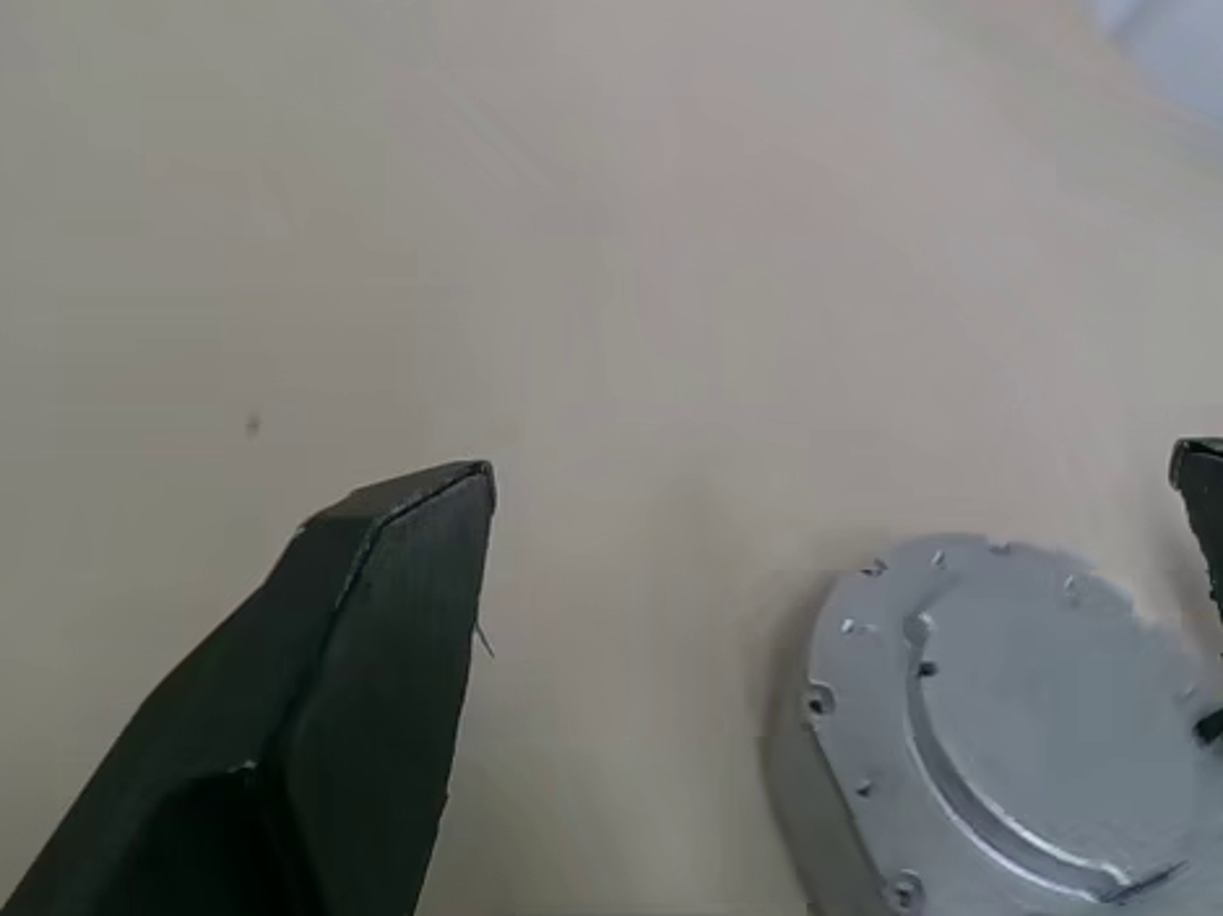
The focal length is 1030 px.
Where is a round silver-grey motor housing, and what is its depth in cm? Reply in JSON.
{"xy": [992, 771], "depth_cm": 17.0}
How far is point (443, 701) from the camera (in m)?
0.084
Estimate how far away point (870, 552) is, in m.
0.238
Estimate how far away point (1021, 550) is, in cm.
21.6
